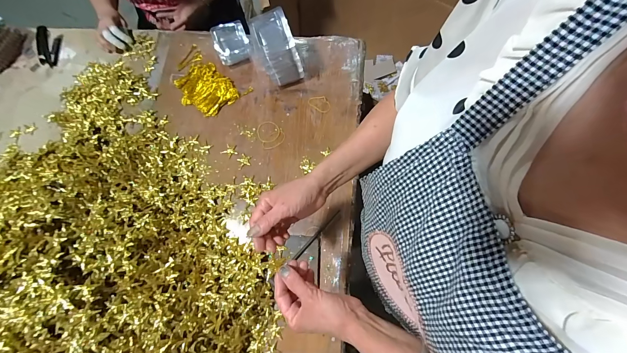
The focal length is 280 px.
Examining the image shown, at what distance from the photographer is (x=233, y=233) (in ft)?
1.95

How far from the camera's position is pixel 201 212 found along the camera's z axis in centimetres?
59.9

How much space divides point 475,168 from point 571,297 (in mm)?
91

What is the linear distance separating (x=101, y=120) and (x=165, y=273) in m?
0.45

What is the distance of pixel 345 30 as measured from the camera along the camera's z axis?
1.33 meters

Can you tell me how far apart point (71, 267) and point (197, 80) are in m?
0.48

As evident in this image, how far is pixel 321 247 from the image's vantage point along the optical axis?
0.58 meters

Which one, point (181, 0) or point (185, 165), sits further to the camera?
point (181, 0)

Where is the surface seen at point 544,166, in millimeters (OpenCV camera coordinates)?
(142, -6, 171)

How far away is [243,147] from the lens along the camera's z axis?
662 millimetres

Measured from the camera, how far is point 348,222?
597 mm

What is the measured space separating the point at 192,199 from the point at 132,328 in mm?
256

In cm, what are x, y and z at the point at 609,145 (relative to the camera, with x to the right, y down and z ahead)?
(16.1, -1.7, 15.1)

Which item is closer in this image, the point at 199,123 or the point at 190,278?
the point at 190,278

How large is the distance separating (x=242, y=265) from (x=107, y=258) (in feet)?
0.75

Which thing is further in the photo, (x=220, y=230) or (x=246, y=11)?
(x=246, y=11)

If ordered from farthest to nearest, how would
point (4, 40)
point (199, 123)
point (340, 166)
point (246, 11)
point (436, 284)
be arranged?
1. point (246, 11)
2. point (4, 40)
3. point (199, 123)
4. point (340, 166)
5. point (436, 284)

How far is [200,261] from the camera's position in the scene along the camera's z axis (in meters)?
0.56

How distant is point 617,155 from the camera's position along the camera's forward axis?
148mm

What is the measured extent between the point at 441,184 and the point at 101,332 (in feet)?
1.71

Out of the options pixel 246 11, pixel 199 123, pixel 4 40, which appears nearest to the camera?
pixel 199 123

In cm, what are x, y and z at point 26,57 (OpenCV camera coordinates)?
(-81.1, -33.5, 78.4)

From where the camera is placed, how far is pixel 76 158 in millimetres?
621
